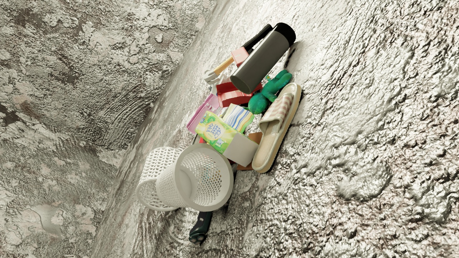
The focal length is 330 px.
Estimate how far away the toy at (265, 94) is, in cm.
100.4
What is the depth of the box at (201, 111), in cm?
138.7
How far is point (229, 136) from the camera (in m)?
0.907
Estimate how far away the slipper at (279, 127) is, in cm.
87.9
